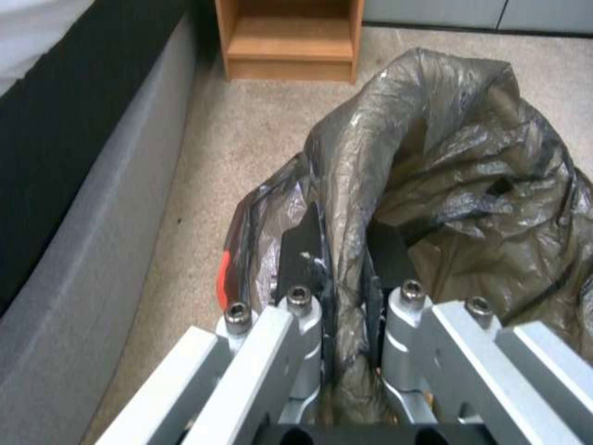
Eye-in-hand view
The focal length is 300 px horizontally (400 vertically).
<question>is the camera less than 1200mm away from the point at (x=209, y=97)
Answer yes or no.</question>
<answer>yes</answer>
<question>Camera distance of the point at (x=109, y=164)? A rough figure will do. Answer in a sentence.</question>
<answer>The camera sees the point at (x=109, y=164) at a depth of 466mm.</answer>
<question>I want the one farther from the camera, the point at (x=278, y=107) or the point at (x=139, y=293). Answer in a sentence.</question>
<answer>Seen from the camera, of the point at (x=278, y=107) and the point at (x=139, y=293) the further one is the point at (x=278, y=107).</answer>
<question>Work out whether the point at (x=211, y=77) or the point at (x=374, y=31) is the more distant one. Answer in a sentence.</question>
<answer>Measured from the camera, the farther of the point at (x=211, y=77) and the point at (x=374, y=31) is the point at (x=374, y=31).</answer>
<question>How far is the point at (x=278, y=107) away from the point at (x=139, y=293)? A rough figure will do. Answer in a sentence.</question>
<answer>Measured in 3D, the distance from the point at (x=278, y=107) to the point at (x=139, y=293) is 519mm.</answer>
